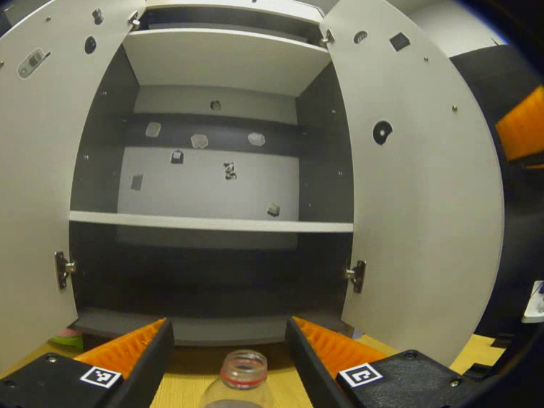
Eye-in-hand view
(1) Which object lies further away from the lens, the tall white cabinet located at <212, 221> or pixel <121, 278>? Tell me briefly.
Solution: Probably pixel <121, 278>.
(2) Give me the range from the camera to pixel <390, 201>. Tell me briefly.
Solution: Looks like 305 mm.
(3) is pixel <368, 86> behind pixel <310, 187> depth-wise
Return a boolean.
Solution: false
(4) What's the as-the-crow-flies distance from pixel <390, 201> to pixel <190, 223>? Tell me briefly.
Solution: Estimated: 283 mm.
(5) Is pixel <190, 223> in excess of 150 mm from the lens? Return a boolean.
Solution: true
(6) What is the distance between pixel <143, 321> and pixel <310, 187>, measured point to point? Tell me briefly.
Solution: Just about 501 mm.
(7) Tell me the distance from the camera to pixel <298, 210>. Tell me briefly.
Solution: Looks like 640 mm.
